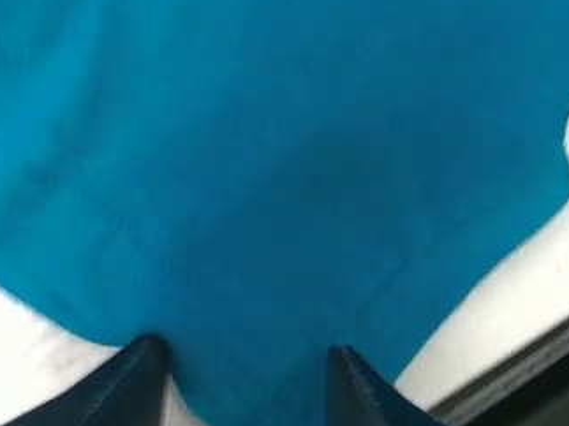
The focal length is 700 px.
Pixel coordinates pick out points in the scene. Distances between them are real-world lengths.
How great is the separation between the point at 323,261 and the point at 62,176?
0.056m

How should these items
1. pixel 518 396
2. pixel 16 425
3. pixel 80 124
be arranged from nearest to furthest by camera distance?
pixel 16 425 < pixel 80 124 < pixel 518 396

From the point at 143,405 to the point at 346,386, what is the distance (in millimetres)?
40

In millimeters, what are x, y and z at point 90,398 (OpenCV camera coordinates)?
(-30, 29, 104)

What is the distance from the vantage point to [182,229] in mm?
142

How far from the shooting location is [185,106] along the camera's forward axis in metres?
0.136

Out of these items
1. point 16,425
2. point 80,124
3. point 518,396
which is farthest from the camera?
point 518,396

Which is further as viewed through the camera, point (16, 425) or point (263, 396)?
point (263, 396)

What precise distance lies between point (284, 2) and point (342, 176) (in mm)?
36

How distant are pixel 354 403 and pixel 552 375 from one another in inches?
3.04

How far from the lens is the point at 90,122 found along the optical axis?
0.443ft

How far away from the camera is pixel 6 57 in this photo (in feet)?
0.429

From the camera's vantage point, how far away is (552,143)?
15.0 centimetres

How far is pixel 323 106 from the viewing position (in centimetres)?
14.1

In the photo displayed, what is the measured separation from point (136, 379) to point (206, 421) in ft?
0.111

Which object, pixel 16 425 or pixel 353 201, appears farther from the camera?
pixel 353 201

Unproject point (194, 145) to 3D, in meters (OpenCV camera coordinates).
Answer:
(-0.018, -0.013, 0.138)

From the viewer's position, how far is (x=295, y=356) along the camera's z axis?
0.153 metres

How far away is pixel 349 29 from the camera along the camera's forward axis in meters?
0.138

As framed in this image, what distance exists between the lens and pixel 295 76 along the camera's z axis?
0.455ft

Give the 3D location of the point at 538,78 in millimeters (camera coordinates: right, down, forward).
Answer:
(52, -27, 145)

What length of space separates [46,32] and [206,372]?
0.076 metres

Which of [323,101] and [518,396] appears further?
[518,396]
